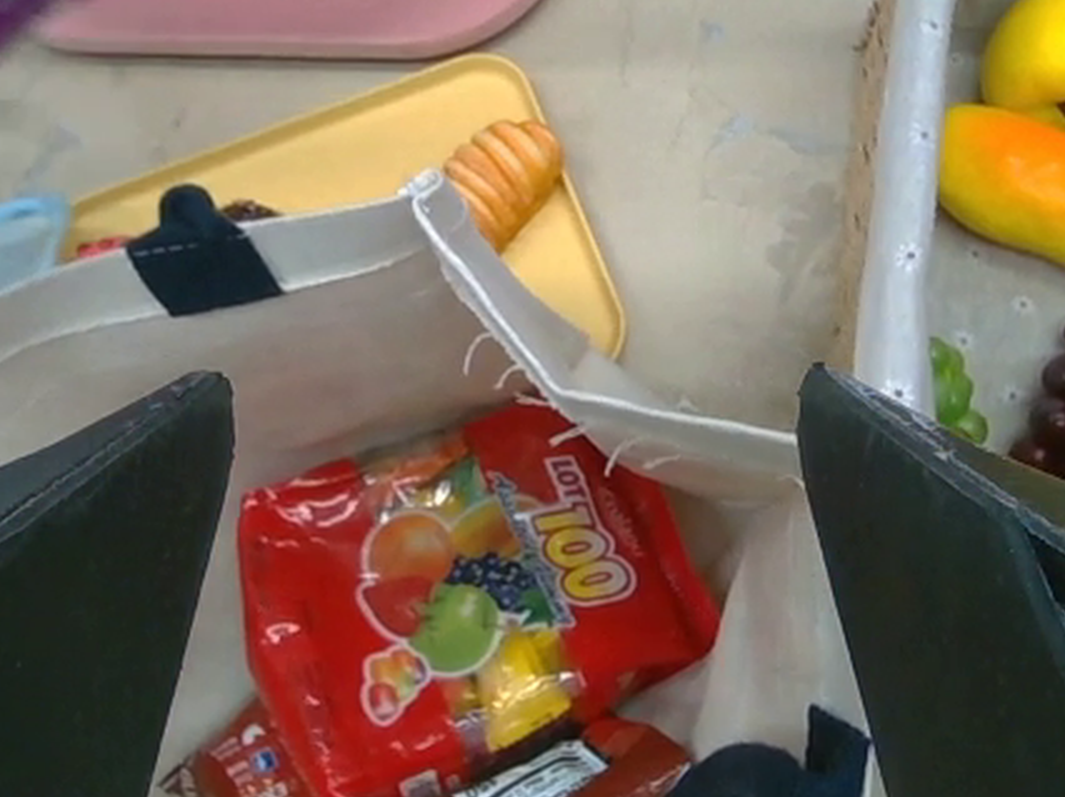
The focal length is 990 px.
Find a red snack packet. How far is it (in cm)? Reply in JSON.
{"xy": [463, 593], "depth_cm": 38.8}
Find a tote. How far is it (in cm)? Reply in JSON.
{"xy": [358, 326], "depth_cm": 30.7}
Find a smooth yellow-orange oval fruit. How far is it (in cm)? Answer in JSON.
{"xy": [1026, 183], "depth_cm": 45.4}
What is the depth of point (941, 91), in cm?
34.0
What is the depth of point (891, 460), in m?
0.112
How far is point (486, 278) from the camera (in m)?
0.272
